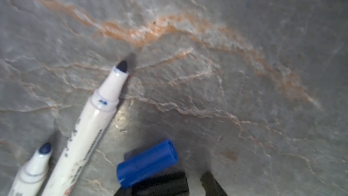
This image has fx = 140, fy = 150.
How far must the end effector travel sideways and vertically to aim directly at the smooth blue cap @ (146, 163)?
A: left: 1.3 centimeters and down: 2.5 centimeters
B: left: 1.3 centimeters and up: 2.5 centimeters
Answer: B
how far left or right do the fingers have to go to be in line with the stubby black cap @ (161, 188)
Answer: left: 0.5 centimeters
